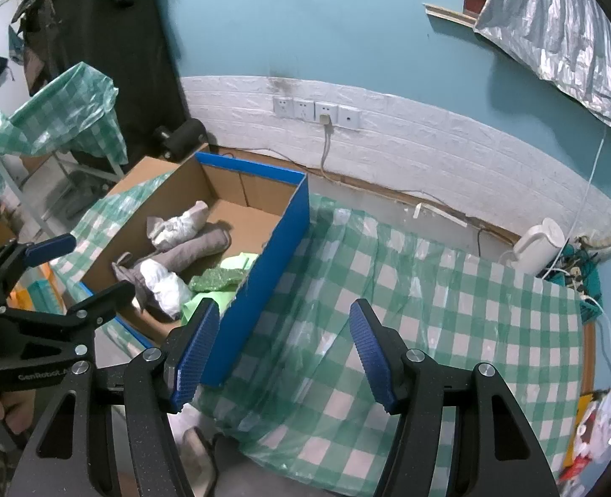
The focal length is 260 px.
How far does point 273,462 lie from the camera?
231 millimetres

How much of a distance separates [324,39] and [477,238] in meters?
0.90

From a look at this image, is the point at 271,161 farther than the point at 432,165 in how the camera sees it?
Yes

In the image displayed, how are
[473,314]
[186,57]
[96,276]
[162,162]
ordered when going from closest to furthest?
[96,276] → [473,314] → [162,162] → [186,57]

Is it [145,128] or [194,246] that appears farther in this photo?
[145,128]

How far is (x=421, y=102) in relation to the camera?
2.153ft

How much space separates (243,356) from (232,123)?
40.37 inches

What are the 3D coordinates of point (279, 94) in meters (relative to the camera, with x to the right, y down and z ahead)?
(-0.086, -0.564, 0.837)

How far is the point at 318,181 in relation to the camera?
105.5cm

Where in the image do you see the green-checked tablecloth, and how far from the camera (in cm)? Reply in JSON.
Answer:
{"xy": [443, 312], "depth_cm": 35.9}

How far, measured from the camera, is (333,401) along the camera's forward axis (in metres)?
0.29

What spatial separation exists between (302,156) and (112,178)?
2.573 feet

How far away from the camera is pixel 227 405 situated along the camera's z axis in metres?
0.28

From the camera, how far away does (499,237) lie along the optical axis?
0.86 metres

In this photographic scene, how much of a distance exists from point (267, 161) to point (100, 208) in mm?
792

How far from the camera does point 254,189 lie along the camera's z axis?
436 millimetres

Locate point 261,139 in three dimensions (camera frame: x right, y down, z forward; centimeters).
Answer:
(-18.5, -47.2, 104.7)

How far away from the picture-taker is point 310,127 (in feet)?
2.98
